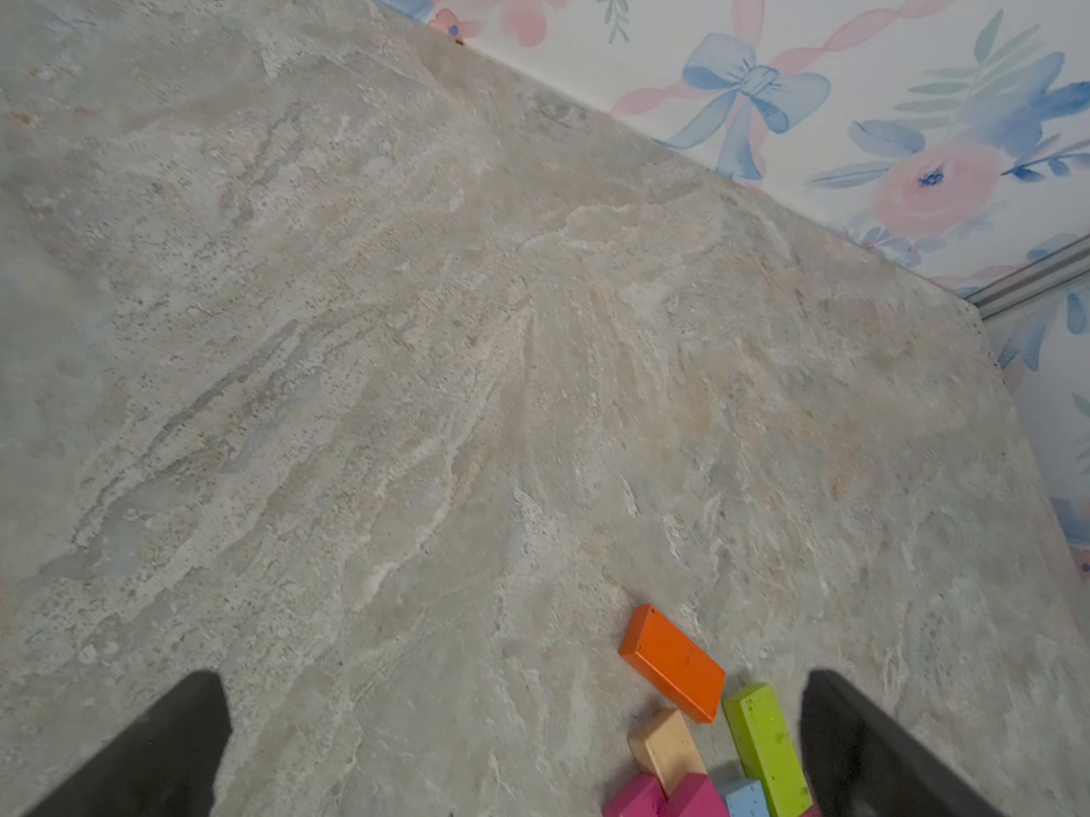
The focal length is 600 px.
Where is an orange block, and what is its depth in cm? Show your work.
Position in the image: (657, 650)
Edge pixels: (629, 625), (719, 705)
Size in the image = √((719 − 629)² + (705 − 625)²) = 120 px
Actual size ≈ 6.8 cm
Depth = focal length × actual size ÷ size in the image = 600 × 6.8 ÷ 120 = 34.0 cm
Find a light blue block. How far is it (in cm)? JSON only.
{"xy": [747, 803], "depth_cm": 32.7}
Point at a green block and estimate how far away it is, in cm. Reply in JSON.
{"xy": [753, 710], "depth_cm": 35.1}
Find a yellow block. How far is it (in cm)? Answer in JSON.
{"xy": [663, 748], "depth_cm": 31.4}
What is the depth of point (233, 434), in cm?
28.6
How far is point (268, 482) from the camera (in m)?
0.285
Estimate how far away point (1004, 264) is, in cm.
76.5
